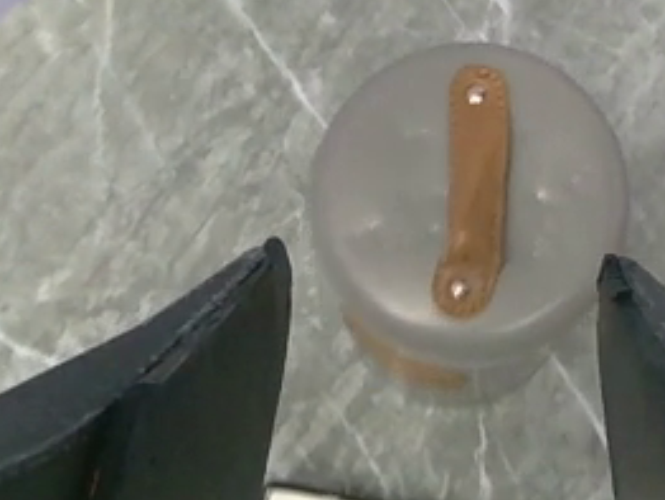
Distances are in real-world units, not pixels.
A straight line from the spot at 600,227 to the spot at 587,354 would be 7 in long.
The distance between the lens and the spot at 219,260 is 20 in.
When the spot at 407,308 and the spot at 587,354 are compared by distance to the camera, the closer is the spot at 407,308.
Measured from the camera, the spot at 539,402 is 18 in away.
